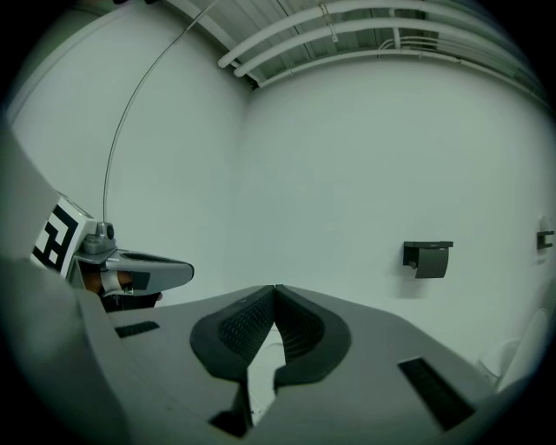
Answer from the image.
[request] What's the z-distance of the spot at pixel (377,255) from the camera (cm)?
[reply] 46.8
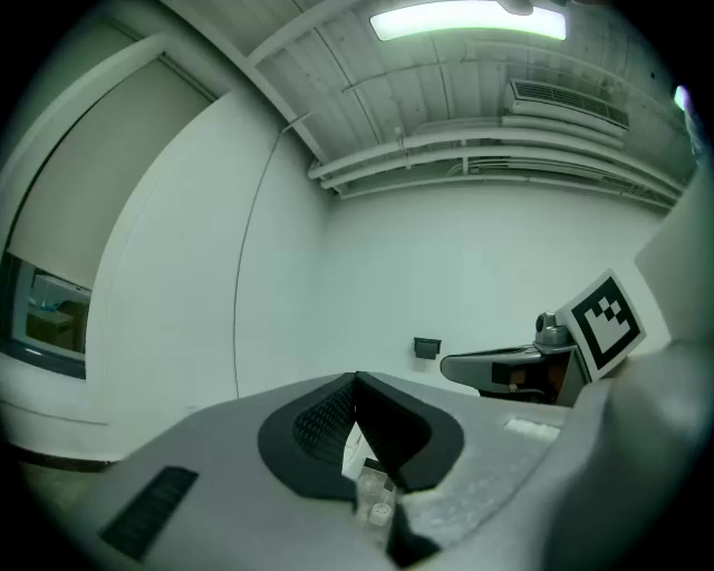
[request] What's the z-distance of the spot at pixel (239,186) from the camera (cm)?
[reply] 98.5
